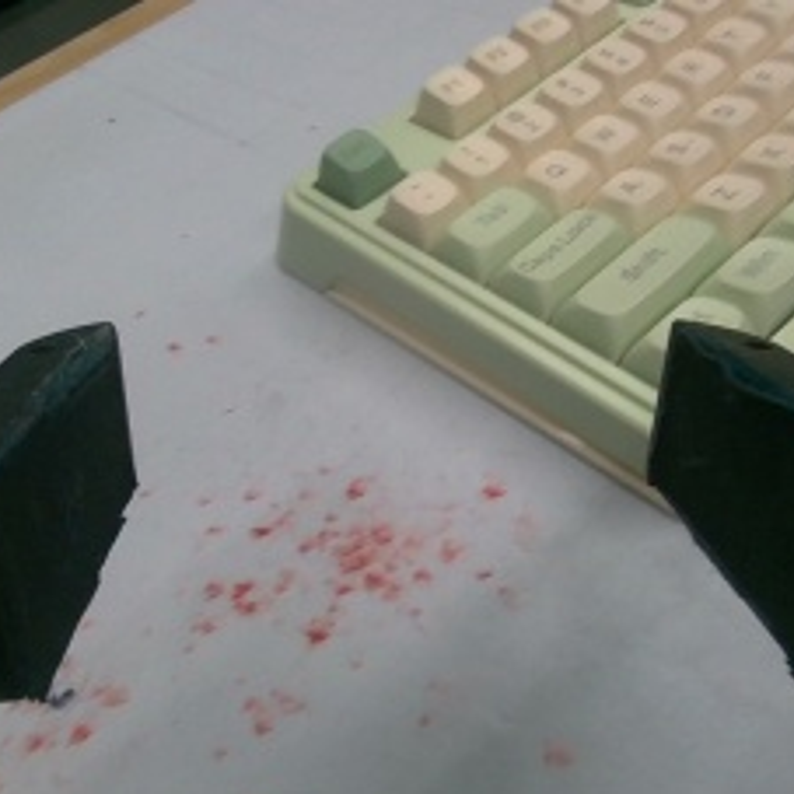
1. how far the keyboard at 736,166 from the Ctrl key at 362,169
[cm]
About 9.2 cm.
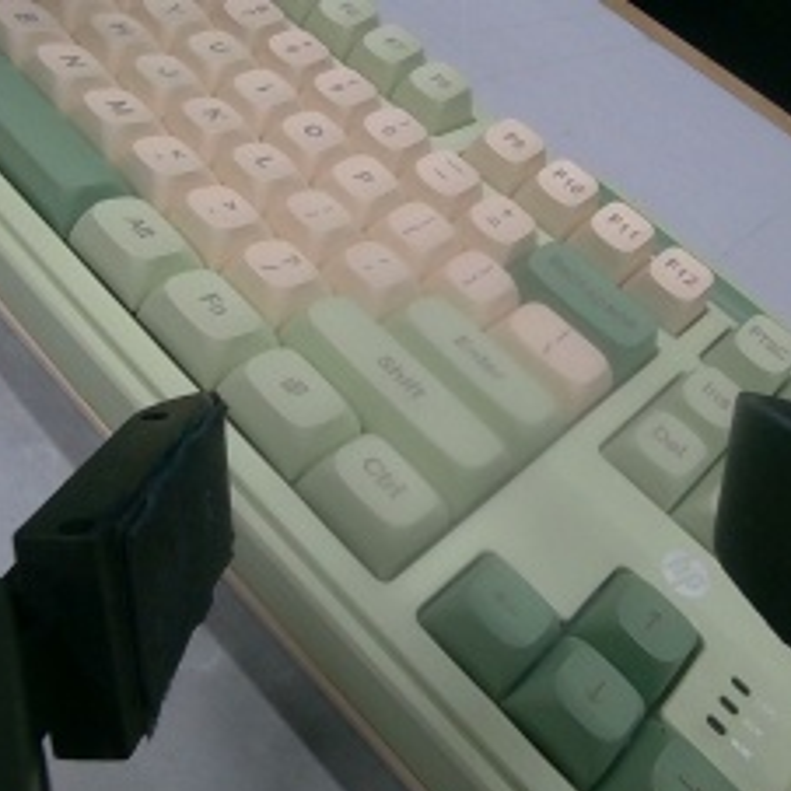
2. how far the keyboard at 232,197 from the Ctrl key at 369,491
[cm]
About 7.6 cm.
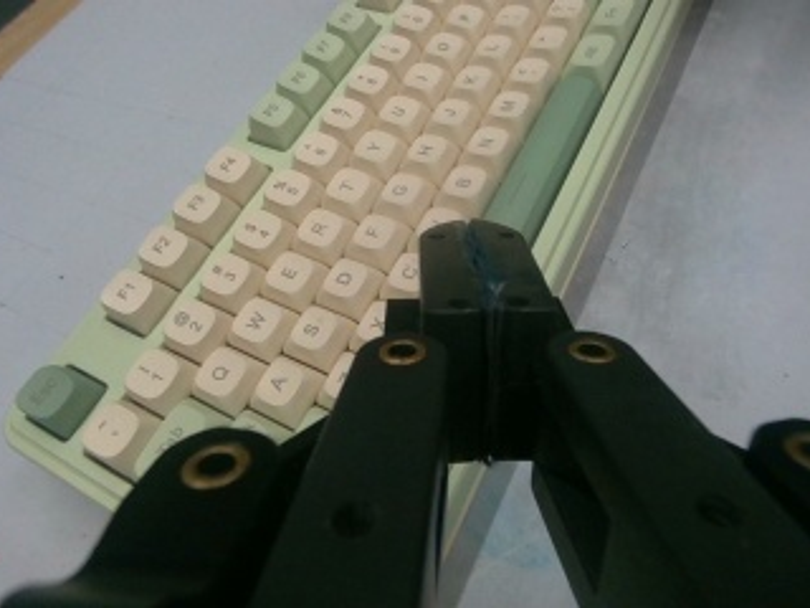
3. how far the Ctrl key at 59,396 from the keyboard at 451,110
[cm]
About 15.9 cm.
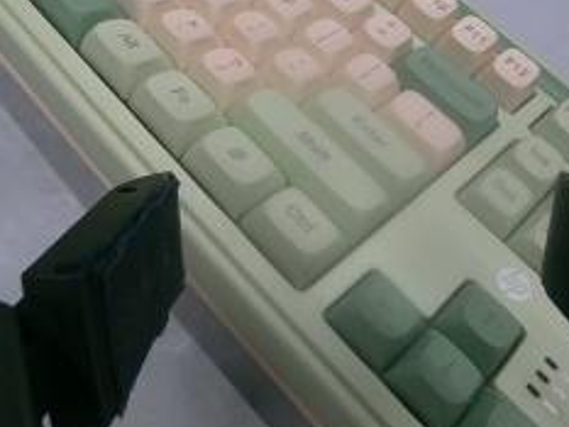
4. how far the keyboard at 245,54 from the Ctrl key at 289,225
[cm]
About 6.2 cm.
